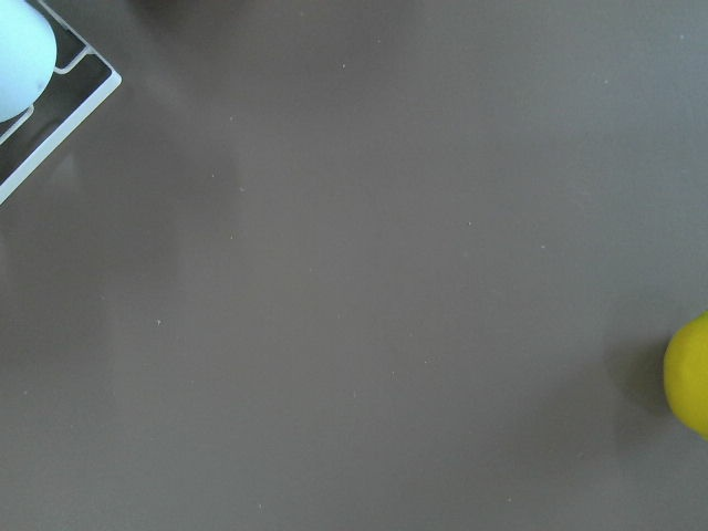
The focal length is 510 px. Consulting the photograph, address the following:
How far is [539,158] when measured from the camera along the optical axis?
38.9cm

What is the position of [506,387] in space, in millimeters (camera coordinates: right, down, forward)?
(112, 89, 382)

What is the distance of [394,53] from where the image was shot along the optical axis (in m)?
0.38

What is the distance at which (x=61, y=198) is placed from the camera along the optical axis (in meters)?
0.36

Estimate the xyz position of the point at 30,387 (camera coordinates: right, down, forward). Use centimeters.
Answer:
(-22.5, 8.3, 35.6)

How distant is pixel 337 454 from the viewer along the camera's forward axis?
14.60 inches

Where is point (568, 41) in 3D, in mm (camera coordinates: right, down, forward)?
(164, -174, 394)

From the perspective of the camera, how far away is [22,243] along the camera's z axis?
1.176ft

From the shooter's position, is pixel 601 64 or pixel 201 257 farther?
pixel 601 64

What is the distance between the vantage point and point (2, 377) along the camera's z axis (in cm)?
35.5

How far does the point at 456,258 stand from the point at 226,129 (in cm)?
19.2

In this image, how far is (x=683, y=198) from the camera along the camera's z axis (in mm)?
398

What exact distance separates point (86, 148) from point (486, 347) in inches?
12.65

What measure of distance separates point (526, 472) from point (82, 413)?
0.32 metres

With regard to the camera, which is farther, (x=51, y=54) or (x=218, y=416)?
(x=218, y=416)

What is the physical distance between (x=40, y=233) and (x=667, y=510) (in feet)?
1.65

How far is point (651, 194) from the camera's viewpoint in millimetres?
396

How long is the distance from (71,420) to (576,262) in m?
0.38

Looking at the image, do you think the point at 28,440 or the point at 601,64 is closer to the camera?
the point at 28,440

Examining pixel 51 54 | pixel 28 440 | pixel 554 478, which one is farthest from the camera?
pixel 554 478

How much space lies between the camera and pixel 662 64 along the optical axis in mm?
399

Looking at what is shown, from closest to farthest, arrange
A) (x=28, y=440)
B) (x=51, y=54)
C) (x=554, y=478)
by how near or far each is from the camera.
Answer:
(x=51, y=54)
(x=28, y=440)
(x=554, y=478)

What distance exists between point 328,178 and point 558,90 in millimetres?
189
